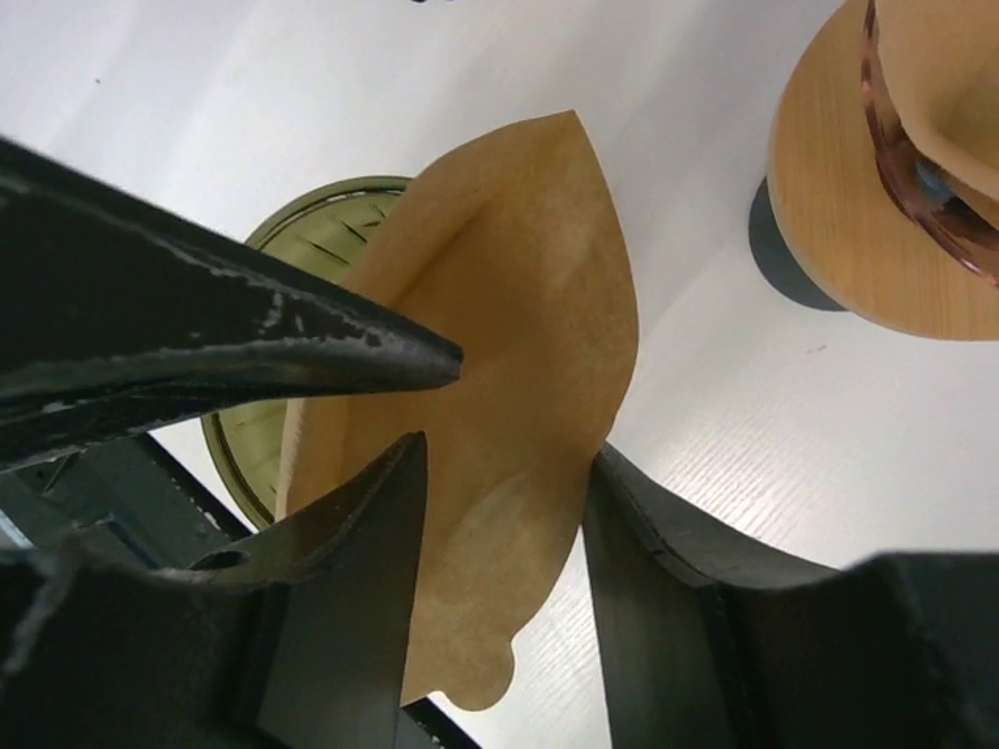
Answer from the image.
Does the ray from the fingers go within 2 centimetres of the brown paper coffee filter located at (501, 253)? Answer: No
which way to nudge the arm for the round wooden disc located at (845, 230), left or right Answer: Right
How far does the hand need to go straight ahead to be even with the round wooden disc located at (845, 230)? Use cm. No need to be exact. Answer: About 8 centimetres
